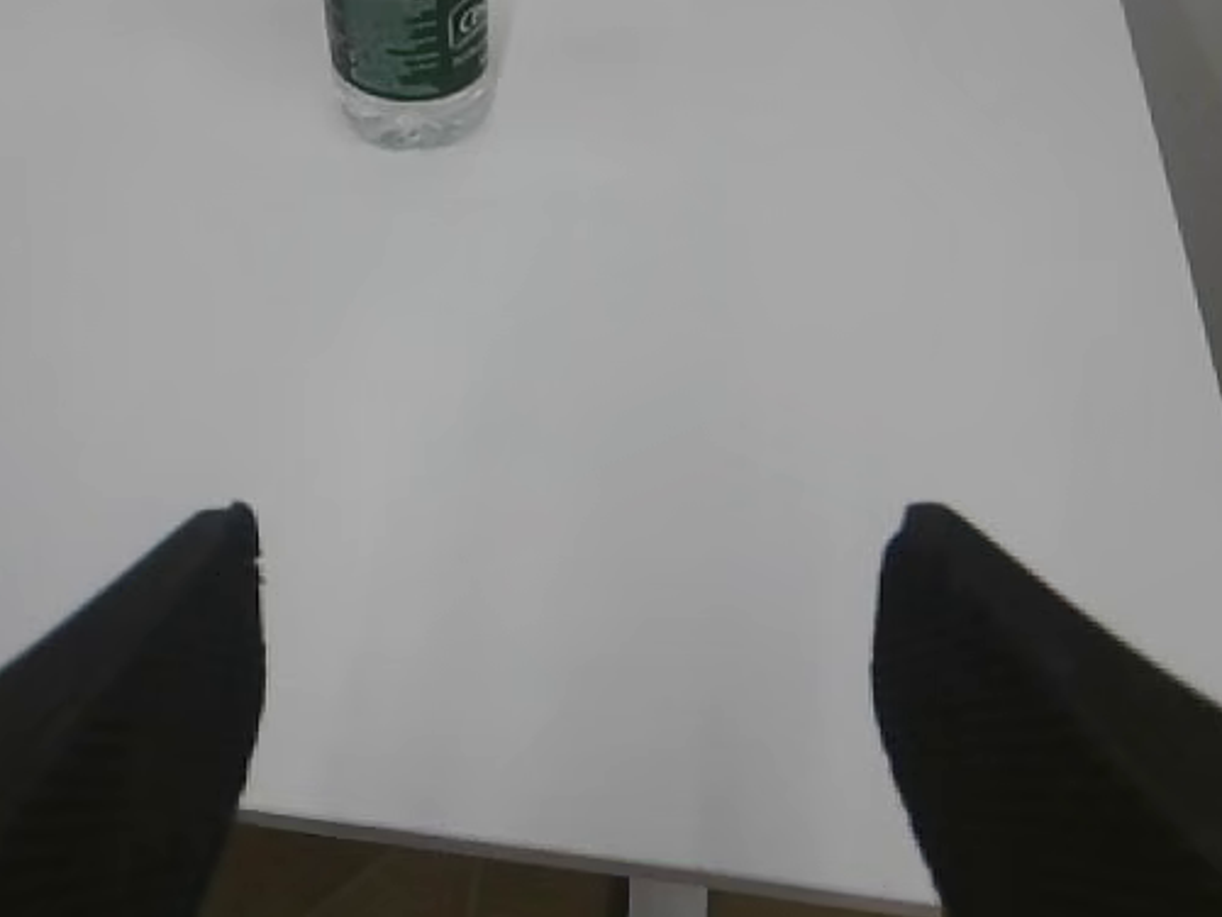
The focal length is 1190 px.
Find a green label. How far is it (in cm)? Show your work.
Pixel: (410, 37)
Edge pixels: (328, 28), (487, 26)
Apparent size = √((487 − 328)² + (28 − 26)²) = 159 px
True size ≈ 5.7 cm
Depth = focal length × true size / apparent size = 1190 × 5.7 / 159 = 42.7 cm
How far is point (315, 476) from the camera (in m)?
0.374
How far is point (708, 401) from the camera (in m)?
0.401
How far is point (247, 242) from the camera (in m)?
0.430
